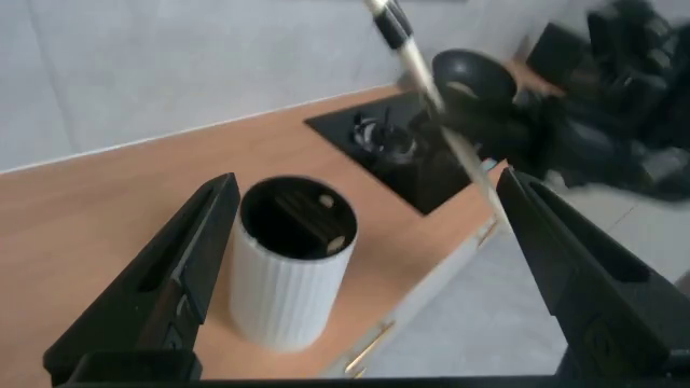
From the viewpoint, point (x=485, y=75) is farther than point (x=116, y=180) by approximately fifty-three centimetres.
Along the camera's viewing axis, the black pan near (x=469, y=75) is one hundred sixteen centimetres out.
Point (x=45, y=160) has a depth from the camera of sixty-two centimetres.
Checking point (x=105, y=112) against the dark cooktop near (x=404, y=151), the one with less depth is point (x=105, y=112).
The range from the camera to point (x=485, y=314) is one hundred sixty centimetres.
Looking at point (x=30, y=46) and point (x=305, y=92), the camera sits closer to point (x=30, y=46).
